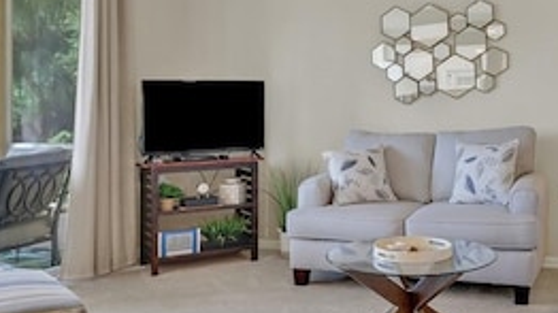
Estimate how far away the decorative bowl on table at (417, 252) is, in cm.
270.6
